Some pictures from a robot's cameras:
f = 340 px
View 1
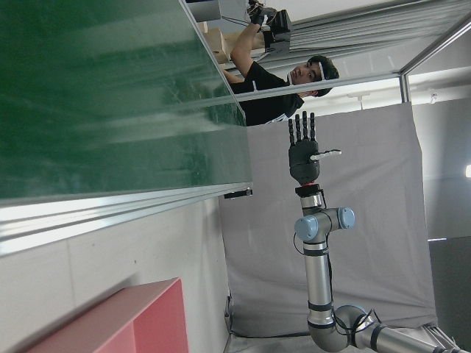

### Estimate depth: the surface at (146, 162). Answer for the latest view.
approximately 0.27 metres

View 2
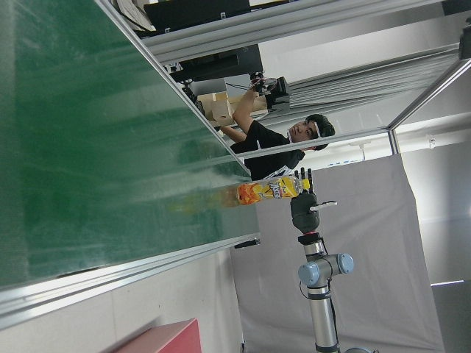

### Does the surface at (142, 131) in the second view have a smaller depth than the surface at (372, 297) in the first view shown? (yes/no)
yes

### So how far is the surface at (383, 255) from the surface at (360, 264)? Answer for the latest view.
approximately 0.11 metres

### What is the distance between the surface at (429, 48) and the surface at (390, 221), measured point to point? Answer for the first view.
approximately 0.73 metres

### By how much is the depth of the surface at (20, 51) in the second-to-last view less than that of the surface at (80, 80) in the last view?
0.13 metres

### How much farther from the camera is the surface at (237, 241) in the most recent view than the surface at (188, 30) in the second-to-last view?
0.40 metres

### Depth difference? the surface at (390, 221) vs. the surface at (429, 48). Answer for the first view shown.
approximately 0.25 metres

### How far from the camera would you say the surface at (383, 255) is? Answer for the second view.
approximately 1.62 metres

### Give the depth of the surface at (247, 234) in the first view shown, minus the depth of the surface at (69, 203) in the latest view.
1.39 metres

